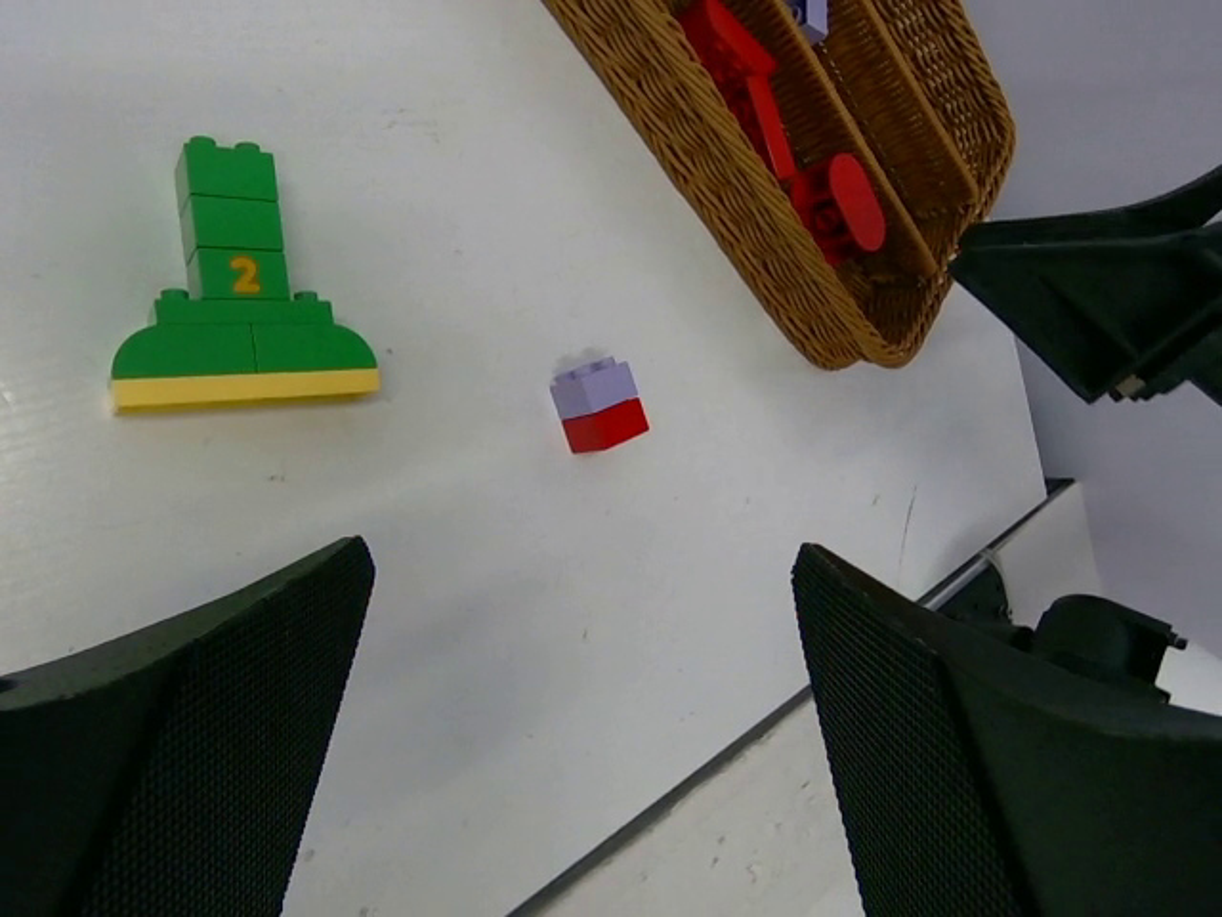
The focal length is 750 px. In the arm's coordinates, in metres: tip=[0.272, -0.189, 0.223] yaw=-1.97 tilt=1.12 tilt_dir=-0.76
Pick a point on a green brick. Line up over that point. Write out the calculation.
Green brick: pixel (218, 272)
Going straight down, the gripper lands at: (308, 551)
Gap right in the image ≈ -0.047 m
Gap up in the image ≈ 0.103 m
Image right, in the arm's axes = (cos(yaw), sin(yaw)) = (cos(-1.97), sin(-1.97)) = (-0.389, -0.921)
Image up, in the arm's axes = (-sin(yaw), cos(yaw)) = (0.921, -0.389)
Move = gap right * image right + gap up * image up = -0.047 * (-0.389, -0.921) + 0.103 * (0.921, -0.389) = (0.113, 0.003) m
New position = tip + move = (0.272, -0.189) + (0.113, 0.003) = (0.385, -0.186) m
Length of the move = sqrt(0.113^2 + 0.003^2) = 0.113 m
Lined up already (within 0.02 m)? 0.113 >= 0.02, so no
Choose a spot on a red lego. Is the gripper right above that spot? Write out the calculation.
Red lego: pixel (600, 430)
Going straight down, the gripper lands at: (308, 551)
Gap right in the image ≈ 0.132 m
Gap up in the image ≈ 0.062 m
Image right, in the arm's axes = (cos(yaw), sin(yaw)) = (cos(-1.97), sin(-1.97)) = (-0.389, -0.921)
Image up, in the arm's axes = (-sin(yaw), cos(yaw)) = (0.921, -0.389)
Move = gap right * image right + gap up * image up = 0.132 * (-0.389, -0.921) + 0.062 * (0.921, -0.389) = (0.006, -0.146) m
New position = tip + move = (0.272, -0.189) + (0.006, -0.146) = (0.278, -0.335) m
Length of the move = sqrt(0.006^2 + (-0.146)^2) = 0.146 m
Lined up (within 0.02 m)? 0.146 >= 0.02, so no
